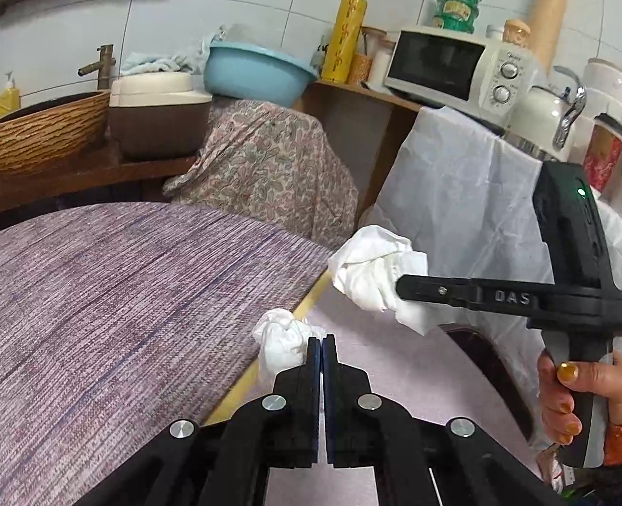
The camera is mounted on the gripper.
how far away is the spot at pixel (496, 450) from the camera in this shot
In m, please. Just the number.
0.050

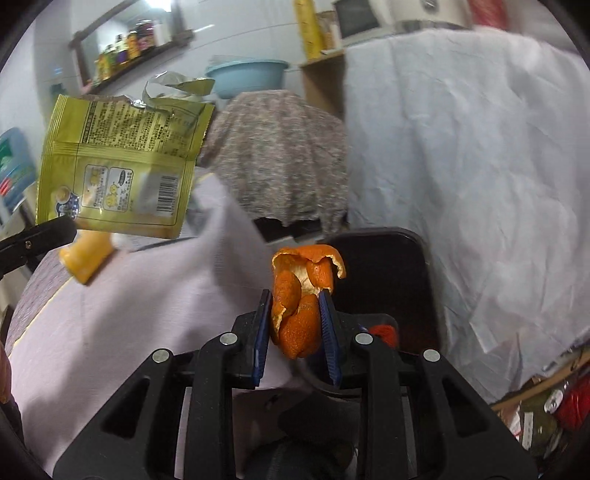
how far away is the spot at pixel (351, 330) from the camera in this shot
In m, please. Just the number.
0.086

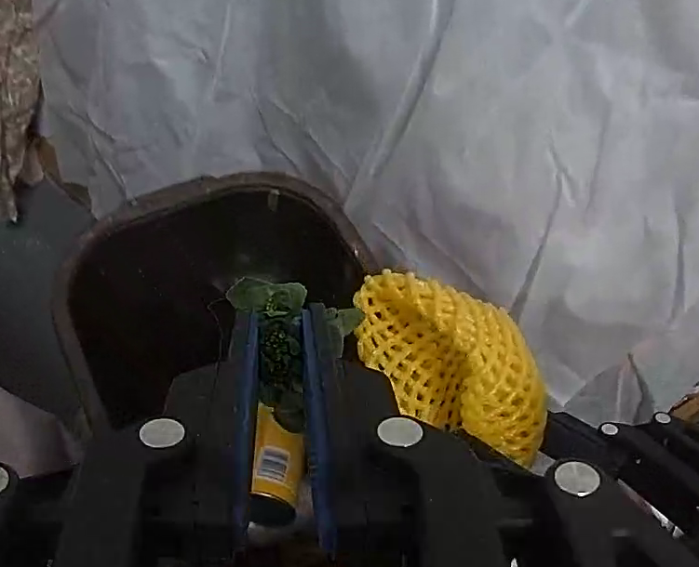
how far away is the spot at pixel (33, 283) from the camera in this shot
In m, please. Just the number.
0.869

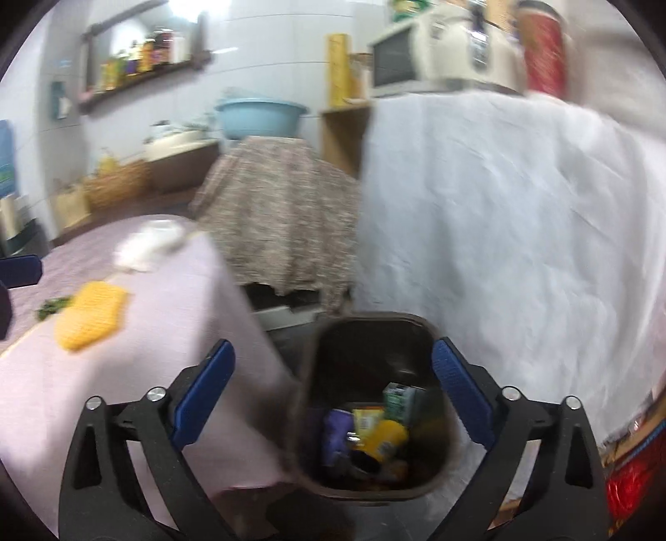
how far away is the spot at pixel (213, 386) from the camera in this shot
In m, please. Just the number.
0.088

